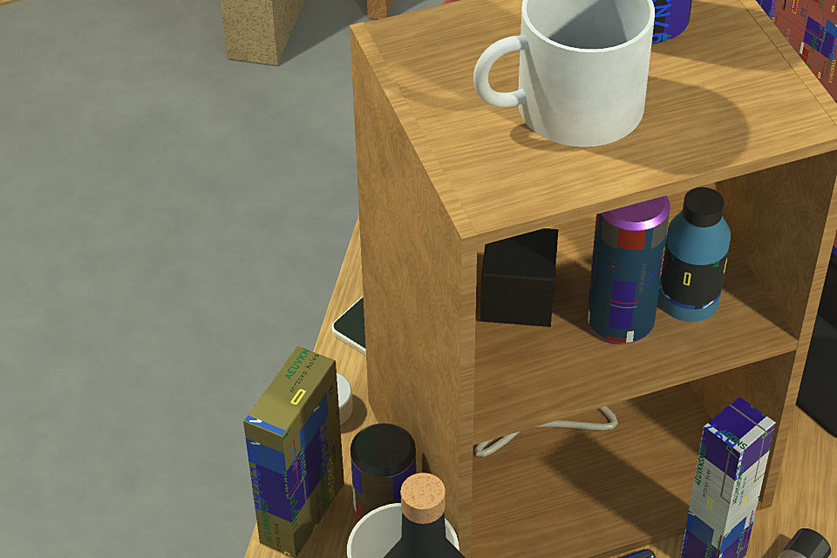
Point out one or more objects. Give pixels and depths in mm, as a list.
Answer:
- bottle (695, 257): 1332 mm

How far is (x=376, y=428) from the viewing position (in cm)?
143.3

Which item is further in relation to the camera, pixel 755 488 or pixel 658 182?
pixel 755 488

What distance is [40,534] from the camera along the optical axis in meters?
2.329

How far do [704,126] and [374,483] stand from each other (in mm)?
408

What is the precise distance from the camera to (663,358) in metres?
1.360

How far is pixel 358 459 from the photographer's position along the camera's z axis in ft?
4.637

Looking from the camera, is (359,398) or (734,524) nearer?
(734,524)

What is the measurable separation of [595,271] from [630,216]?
0.071 metres

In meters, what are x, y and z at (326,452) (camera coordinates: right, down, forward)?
(-0.078, 0.147, 1.489)

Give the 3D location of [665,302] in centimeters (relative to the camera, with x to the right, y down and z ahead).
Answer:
(19.5, 1.8, 138.6)

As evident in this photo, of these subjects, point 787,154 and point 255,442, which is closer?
point 787,154

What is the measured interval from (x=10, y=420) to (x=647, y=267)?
4.549 feet

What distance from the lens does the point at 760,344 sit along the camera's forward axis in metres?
1.368

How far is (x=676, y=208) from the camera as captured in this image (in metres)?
1.470

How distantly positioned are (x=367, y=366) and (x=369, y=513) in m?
0.206

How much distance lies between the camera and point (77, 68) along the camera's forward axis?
296.9 centimetres

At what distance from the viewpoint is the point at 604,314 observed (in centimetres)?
134.9
